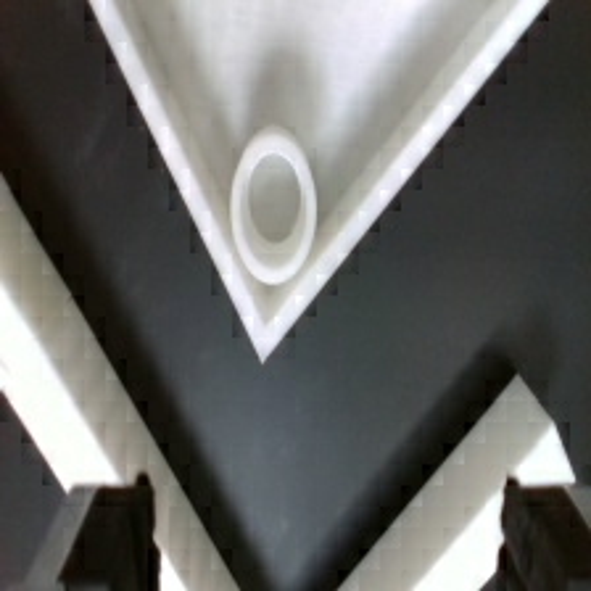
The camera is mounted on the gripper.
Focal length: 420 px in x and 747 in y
I want to know how far the round socket is from the camera. Answer in a sentence.

It's roughly 17.8 centimetres from the lens.

depth from camera for the tray at (186, 80)
Tell me briefly.

17.1 centimetres or so.

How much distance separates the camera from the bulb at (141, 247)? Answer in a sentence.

I can't answer that: there isn't a bulb in the photo.

